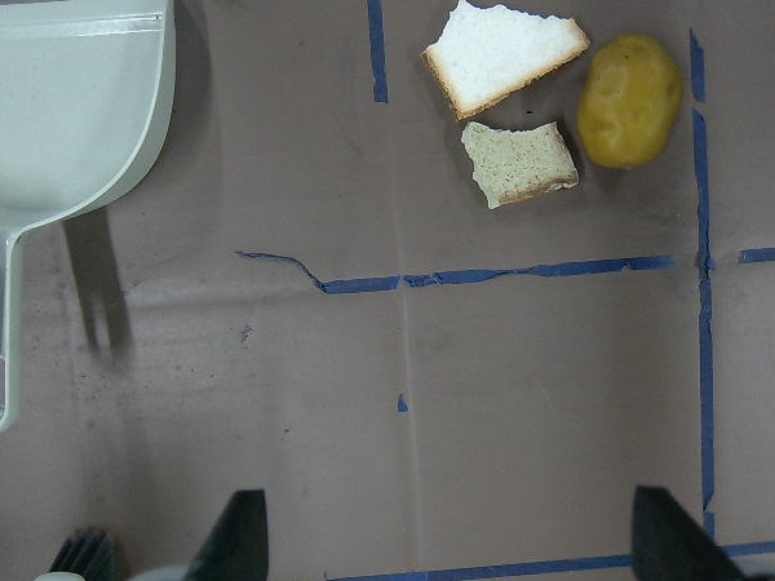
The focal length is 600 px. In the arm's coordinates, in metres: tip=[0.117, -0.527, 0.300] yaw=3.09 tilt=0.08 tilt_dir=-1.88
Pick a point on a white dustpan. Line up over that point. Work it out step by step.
White dustpan: at (80, 70)
Going straight down, the gripper lands at: (412, 349)
Error right in the image ≈ -0.237 m
Error up in the image ≈ 0.214 m
Image right, in the arm's axes = (cos(yaw), sin(yaw)) = (cos(3.09), sin(3.09)) = (-0.999, 0.052)
Image up, in the arm's axes = (-sin(yaw), cos(yaw)) = (-0.052, -0.999)
Move = error right × image right + error up × image up = -0.237 × (-0.999, 0.052) + 0.214 × (-0.052, -0.999) = (0.226, -0.226) m
Goal = tip + move = (0.117, -0.527) + (0.226, -0.226) = (0.343, -0.753) m
Length of the move = √(0.226² + (-0.226)²) = 0.320 m
Already lined up (within 0.02 m)? 0.320 ≥ 0.02, so no
